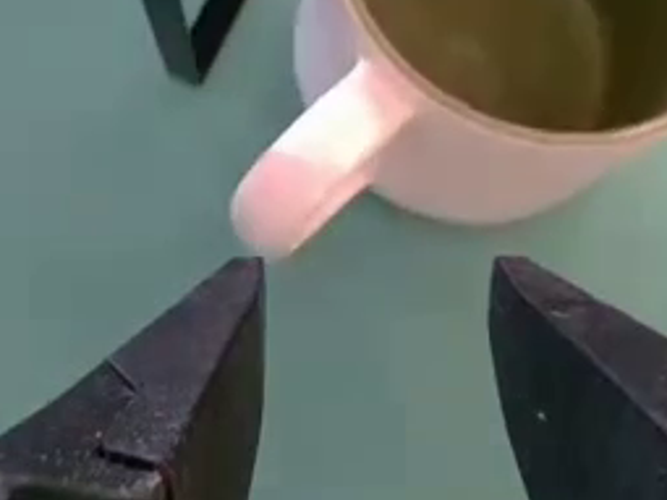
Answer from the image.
Guess the length of the handle.
a. 2 inches
b. 10 inches
c. 6 inches
d. 3 inches
=> a
So how far away from us is the plain white mug in this picture?
a. 10 inches
b. 7 inches
c. 5 inches
=> b
